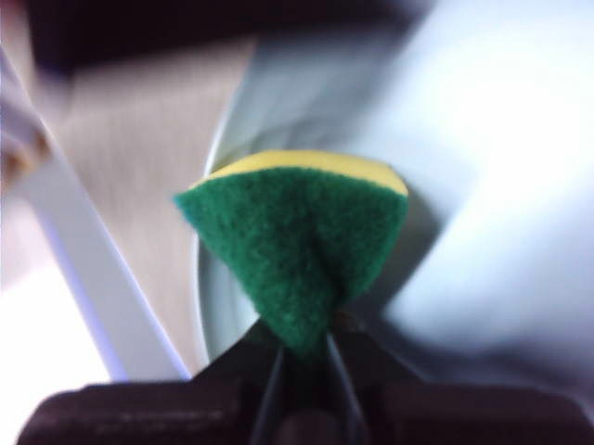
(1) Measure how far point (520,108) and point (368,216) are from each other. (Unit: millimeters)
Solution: about 48 millimeters
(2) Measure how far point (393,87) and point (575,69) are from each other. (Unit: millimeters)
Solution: about 44 millimeters
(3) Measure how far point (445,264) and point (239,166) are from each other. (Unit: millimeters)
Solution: about 69 millimeters
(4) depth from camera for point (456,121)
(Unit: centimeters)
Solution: about 11.5 centimeters
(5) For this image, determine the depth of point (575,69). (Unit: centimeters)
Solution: about 10.0 centimeters
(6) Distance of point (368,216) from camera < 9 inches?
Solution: yes
